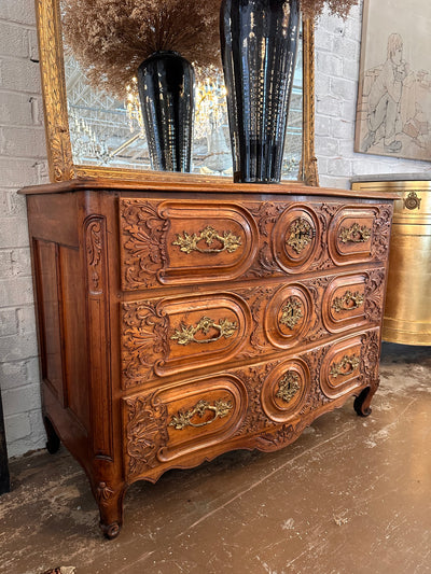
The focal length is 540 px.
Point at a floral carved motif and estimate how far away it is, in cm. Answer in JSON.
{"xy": [142, 340], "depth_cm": 152.2}
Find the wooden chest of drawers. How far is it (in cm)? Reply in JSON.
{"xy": [202, 320], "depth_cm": 161.8}
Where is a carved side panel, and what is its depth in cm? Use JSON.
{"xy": [99, 334], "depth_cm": 147.3}
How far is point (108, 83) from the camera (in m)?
1.956
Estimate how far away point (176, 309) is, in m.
1.564
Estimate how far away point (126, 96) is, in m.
1.969
